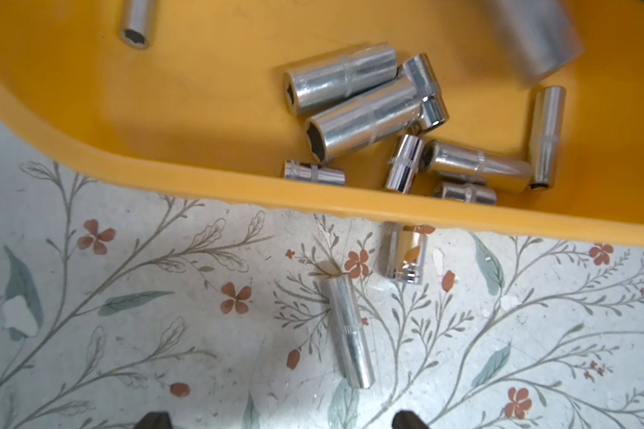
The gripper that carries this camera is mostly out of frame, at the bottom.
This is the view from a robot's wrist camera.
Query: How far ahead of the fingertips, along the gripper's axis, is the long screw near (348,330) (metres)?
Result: 0.04
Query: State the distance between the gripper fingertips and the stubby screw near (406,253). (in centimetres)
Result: 9
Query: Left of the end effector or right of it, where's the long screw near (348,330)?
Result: right
